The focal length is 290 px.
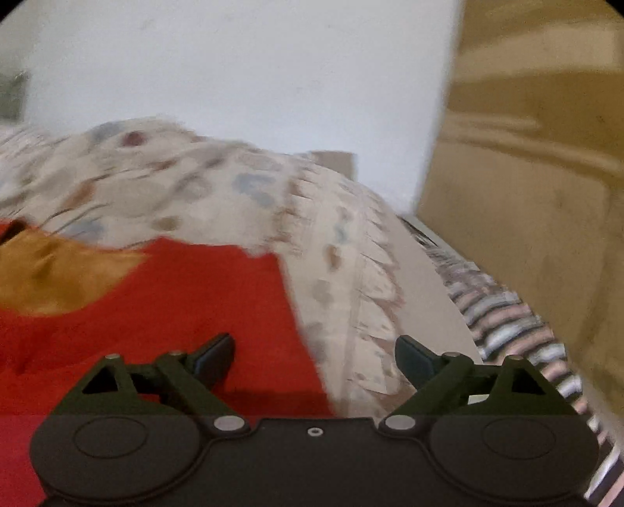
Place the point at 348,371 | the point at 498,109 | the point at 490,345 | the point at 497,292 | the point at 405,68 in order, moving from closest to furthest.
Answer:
the point at 348,371 → the point at 490,345 → the point at 497,292 → the point at 498,109 → the point at 405,68

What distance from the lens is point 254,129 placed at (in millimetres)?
1081

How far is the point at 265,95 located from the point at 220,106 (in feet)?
0.625

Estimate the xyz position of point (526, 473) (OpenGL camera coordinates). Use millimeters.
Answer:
(38, -37, -32)

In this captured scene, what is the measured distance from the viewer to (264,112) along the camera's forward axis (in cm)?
105.5

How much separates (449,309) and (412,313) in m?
0.069

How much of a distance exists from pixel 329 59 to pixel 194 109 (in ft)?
1.963

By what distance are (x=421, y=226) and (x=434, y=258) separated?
0.590m

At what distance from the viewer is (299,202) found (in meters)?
0.353

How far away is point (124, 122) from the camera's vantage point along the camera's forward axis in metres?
0.388

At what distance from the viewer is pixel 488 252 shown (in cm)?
72.2

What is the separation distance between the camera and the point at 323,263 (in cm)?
27.0

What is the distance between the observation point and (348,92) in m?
1.030

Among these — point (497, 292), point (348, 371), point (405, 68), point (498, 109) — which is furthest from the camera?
point (405, 68)

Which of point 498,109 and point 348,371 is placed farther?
point 498,109

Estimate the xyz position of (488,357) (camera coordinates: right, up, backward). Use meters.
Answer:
(0.203, -0.103, -0.289)

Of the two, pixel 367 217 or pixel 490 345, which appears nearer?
pixel 490 345

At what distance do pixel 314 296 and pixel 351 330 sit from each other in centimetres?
4.3

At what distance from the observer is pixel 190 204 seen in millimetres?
304

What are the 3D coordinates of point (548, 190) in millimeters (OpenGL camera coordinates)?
(540, 182, -500)

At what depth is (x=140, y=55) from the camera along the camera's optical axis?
0.865 m

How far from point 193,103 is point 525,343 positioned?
1321mm

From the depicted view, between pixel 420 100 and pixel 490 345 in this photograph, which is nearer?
pixel 490 345
